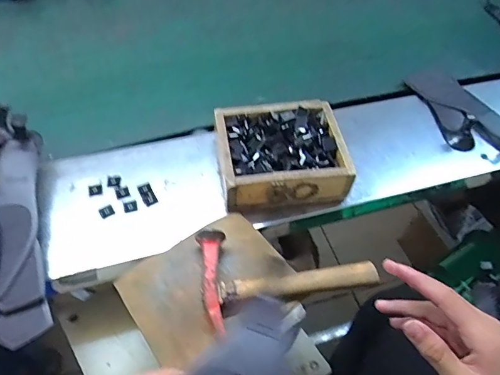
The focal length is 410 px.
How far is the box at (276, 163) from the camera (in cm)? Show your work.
Opposite edges: (218, 156), (350, 157)
True size ≈ 19.7 cm
Size in pixels = √((350 − 218)² + (157 − 156)²) = 132 px
Distance = focal length × true size ÷ size in pixels = 410 × 19.7 ÷ 132 = 61.2 cm
